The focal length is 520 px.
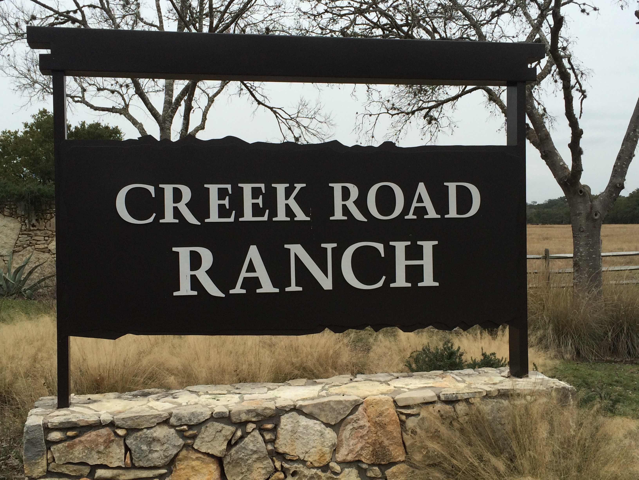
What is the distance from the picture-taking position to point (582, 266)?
24.9ft

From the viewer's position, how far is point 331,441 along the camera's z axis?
3.10 meters

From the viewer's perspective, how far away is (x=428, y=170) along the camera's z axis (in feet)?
11.1

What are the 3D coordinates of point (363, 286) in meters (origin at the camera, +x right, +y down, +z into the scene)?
(0.29, 0.30, 3.34)

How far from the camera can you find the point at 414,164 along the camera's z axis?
3.37 m

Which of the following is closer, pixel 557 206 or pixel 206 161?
pixel 206 161

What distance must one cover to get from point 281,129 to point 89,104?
16.1 feet

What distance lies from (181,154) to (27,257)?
1280 centimetres

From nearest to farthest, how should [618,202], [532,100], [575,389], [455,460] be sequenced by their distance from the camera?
1. [455,460]
2. [575,389]
3. [532,100]
4. [618,202]

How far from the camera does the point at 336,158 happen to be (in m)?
3.31

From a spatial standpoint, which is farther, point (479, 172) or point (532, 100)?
point (532, 100)

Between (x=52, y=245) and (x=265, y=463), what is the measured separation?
42.5 ft

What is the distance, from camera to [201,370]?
4984mm

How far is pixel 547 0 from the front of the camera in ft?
26.9

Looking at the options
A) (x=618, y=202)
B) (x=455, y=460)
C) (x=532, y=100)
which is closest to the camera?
(x=455, y=460)

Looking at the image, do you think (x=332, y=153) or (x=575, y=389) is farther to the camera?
(x=575, y=389)

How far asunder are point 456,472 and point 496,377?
81cm

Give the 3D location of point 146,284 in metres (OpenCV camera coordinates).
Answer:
(-1.07, 0.28, 3.19)

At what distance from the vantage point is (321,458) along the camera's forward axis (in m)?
3.09

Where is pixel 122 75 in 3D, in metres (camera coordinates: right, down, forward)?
(-1.25, -1.04, 3.27)

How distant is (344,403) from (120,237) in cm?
170

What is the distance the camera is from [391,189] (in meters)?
3.36

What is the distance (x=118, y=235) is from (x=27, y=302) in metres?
9.14
